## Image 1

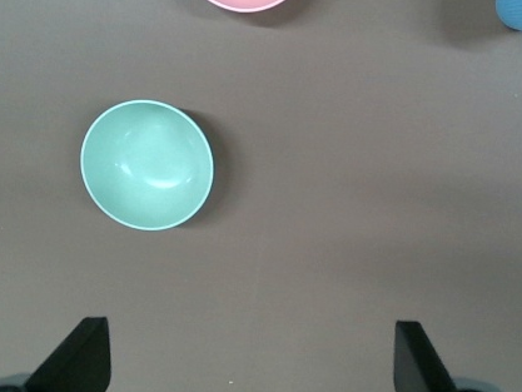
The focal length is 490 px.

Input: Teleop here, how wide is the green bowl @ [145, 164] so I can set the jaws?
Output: Around 5.3 inches
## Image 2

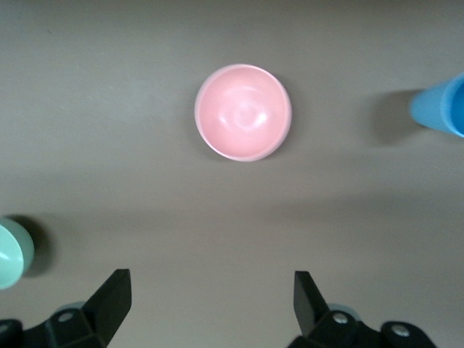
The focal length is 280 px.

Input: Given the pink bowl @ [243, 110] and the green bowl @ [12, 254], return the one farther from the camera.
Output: The green bowl
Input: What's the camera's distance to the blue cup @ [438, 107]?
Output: Around 13.5 inches
